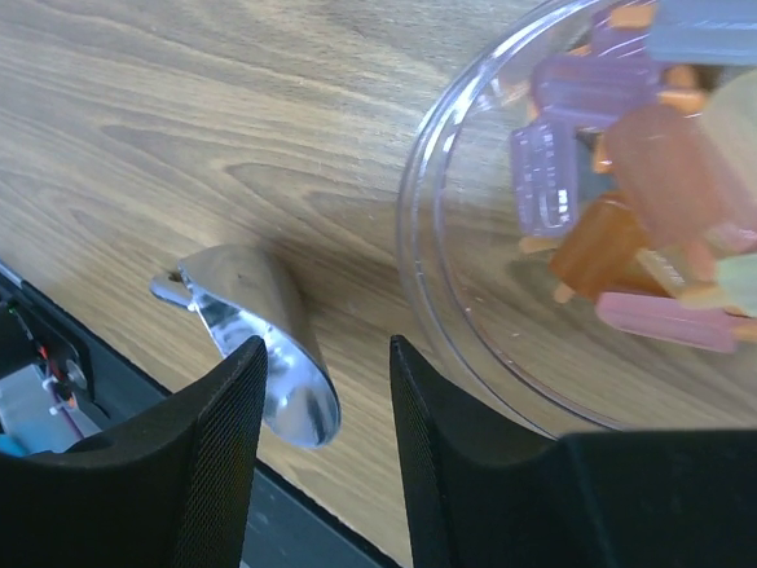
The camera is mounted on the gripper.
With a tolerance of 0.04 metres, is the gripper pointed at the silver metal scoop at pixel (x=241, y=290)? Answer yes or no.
yes

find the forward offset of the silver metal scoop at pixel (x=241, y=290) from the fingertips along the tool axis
1.0 inches

